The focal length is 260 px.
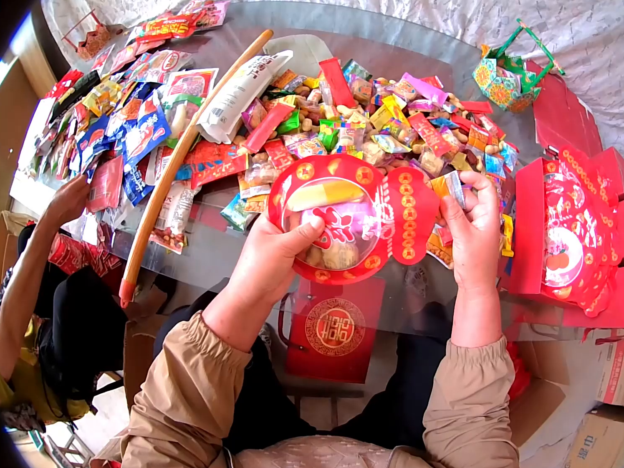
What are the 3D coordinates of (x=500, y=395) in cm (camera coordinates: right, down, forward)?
(23.7, 21.4, 21.8)

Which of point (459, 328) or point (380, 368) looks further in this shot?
point (380, 368)

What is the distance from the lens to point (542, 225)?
30.1 centimetres

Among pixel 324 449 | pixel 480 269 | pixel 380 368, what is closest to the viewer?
pixel 480 269

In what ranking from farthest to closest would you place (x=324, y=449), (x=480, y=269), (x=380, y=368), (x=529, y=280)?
(x=380, y=368) > (x=529, y=280) > (x=324, y=449) > (x=480, y=269)

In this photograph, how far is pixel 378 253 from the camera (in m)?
0.293

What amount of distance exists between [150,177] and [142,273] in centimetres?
76.6

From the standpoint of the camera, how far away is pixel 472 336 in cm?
25.2

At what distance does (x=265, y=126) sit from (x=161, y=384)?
15.48 inches

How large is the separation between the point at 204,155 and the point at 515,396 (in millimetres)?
1117

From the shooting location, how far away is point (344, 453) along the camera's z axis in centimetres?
26.2

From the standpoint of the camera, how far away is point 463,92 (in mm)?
687

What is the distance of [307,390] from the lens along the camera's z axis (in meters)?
0.746

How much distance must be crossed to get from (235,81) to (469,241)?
432 millimetres

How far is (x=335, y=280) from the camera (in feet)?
1.040

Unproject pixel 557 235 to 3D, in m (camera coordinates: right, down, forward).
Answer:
(0.443, -0.001, 0.310)

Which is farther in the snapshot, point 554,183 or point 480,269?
point 554,183

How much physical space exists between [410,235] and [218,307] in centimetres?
22.7

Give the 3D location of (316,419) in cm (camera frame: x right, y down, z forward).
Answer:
(-0.9, 62.3, 70.7)

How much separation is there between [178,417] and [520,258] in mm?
572

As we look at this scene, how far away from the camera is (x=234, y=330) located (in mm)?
260

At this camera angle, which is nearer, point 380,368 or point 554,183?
point 554,183

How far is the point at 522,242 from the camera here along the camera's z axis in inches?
13.81
